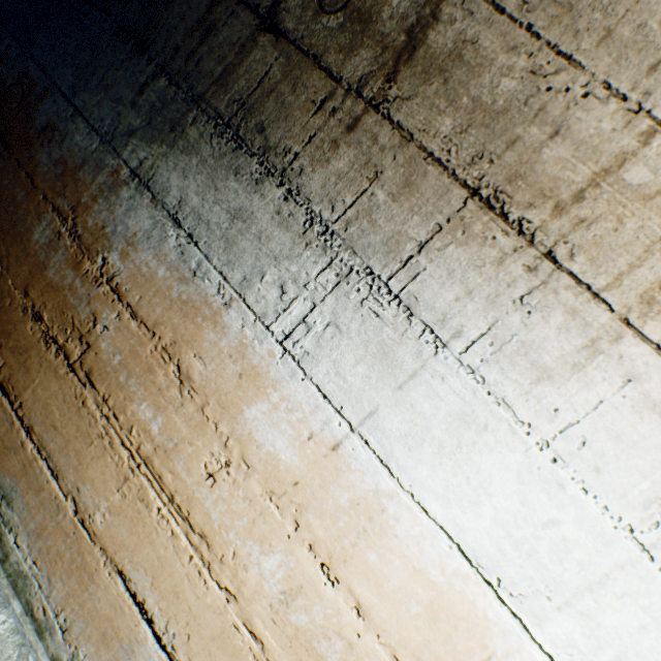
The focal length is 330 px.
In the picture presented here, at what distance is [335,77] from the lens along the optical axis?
0.98 m

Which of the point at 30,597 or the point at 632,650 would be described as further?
the point at 30,597

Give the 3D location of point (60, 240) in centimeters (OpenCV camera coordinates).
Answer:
(-103, -34, 126)

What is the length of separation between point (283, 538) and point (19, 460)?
1105 millimetres

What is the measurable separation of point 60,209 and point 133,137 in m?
0.41

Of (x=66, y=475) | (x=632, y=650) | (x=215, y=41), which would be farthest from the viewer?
(x=66, y=475)

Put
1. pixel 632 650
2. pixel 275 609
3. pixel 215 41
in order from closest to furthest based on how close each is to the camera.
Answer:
1. pixel 632 650
2. pixel 275 609
3. pixel 215 41

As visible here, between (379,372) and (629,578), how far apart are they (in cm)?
73

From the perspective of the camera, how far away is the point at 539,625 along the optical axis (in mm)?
804

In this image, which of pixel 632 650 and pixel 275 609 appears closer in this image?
pixel 632 650

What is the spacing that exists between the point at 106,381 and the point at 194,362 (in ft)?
1.21

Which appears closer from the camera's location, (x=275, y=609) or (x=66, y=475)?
(x=275, y=609)

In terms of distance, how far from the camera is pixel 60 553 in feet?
3.94

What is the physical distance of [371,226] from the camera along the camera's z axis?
948 millimetres

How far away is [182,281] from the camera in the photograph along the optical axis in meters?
1.11

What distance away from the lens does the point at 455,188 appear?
34.6 inches

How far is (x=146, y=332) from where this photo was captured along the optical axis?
3.74 feet

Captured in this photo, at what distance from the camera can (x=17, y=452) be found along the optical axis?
1276mm

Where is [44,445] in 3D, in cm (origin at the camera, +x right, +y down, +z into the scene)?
(-107, 43, 124)

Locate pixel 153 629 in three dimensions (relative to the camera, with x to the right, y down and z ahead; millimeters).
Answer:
(-583, 984, 1088)

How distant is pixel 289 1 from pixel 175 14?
1.49 feet

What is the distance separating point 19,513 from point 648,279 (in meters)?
2.13

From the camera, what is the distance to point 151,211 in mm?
1153
